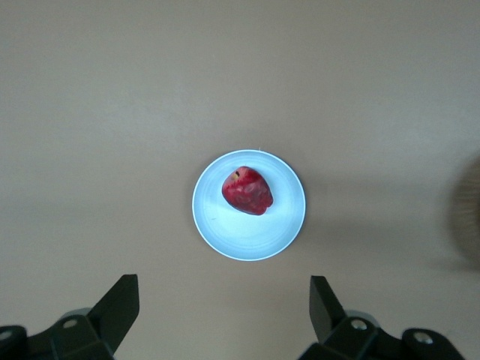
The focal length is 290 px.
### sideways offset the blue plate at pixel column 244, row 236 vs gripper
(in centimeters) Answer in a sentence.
Taken left-right from the claw, the blue plate at pixel column 244, row 236 is located 1.3 centimeters to the right.

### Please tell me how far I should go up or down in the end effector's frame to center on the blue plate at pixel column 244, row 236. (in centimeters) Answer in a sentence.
In the gripper frame, the vertical correction needed to align with the blue plate at pixel column 244, row 236 is 7.0 centimeters down.

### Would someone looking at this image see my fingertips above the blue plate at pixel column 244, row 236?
No.

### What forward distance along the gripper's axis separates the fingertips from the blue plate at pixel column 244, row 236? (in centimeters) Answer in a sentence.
The forward offset of the blue plate at pixel column 244, row 236 from the gripper's fingertips along the approach axis is 37.4 centimeters.

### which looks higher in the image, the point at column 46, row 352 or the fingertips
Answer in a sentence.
The fingertips are higher in the image.

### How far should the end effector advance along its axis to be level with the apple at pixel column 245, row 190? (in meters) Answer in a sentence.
Along the tool axis, the apple at pixel column 245, row 190 sits beyond the tool tip by 0.296 meters.

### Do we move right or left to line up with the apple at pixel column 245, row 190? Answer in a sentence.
Relative to the gripper, the apple at pixel column 245, row 190 is on the right.

